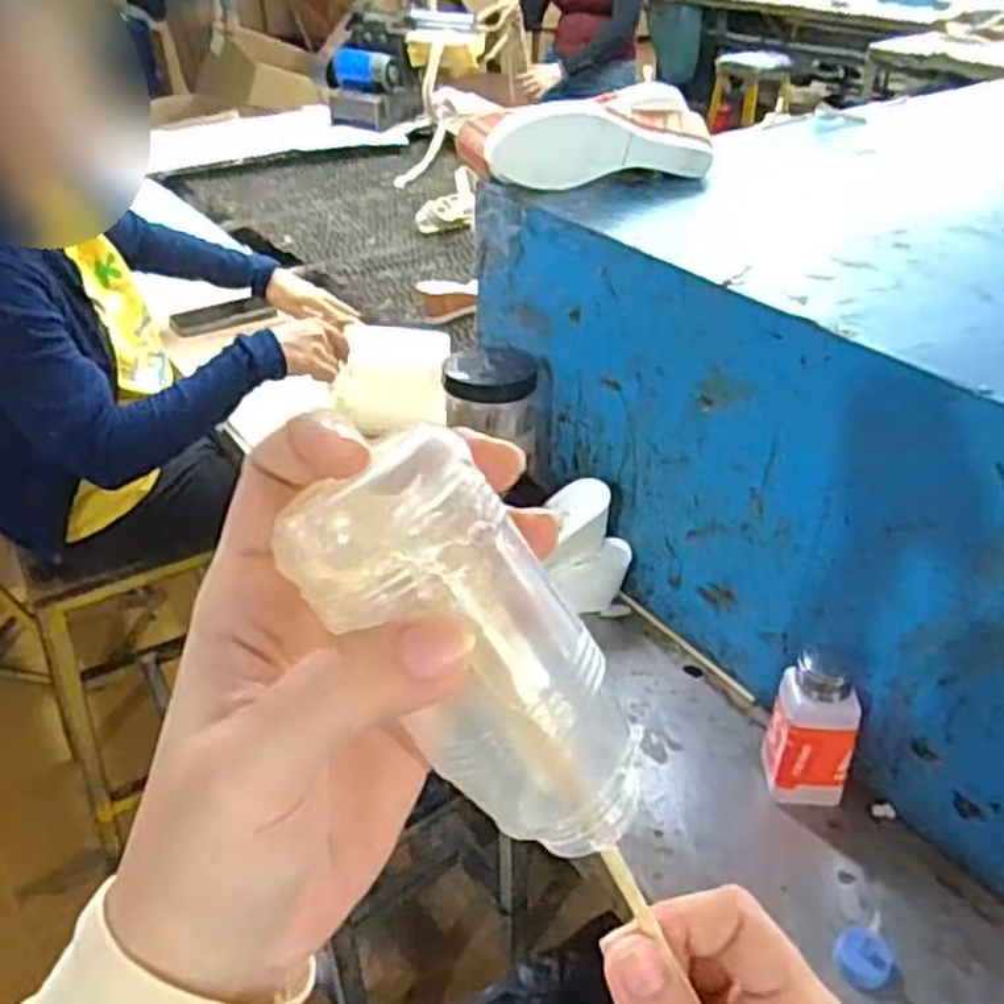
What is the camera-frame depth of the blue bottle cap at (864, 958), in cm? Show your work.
Opposite edges: (864, 926), (864, 991)
Real span parallel to the image plane ≈ 4.3 cm
Span in the image = 991 − 926 = 65 px
Focal length ≈ 910 px
Depth = focal length × real span ÷ span in the image = 910 × 4.3 ÷ 65 = 60.2 cm
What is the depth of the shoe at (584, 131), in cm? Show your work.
Opposite edges: (456, 150), (706, 125)
Real span parallel to the image plane ≈ 24.1 cm
Span in the image = √((706 − 456)² + (150 − 125)²) = 251 px
Depth = focal length × real span ÷ span in the image = 910 × 24.1 ÷ 251 = 87.4 cm
